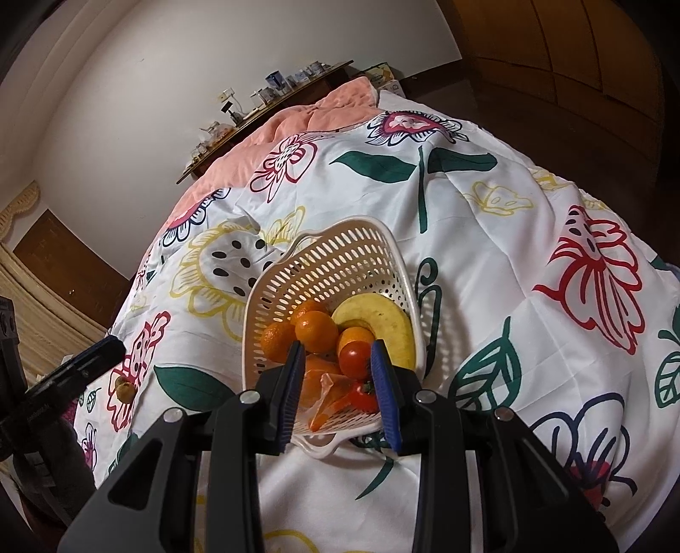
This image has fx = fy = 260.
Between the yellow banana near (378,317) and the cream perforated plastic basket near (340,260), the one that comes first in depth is the yellow banana.
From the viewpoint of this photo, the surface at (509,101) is 1.32 m away.
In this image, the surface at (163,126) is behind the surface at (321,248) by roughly 1.77 m.
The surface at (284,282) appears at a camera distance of 0.26 m.
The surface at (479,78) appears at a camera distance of 1.68 m.
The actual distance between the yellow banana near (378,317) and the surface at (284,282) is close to 0.11 m.
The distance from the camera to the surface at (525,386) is 0.11 m.
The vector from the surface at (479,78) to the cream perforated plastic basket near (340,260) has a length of 2.79 m.
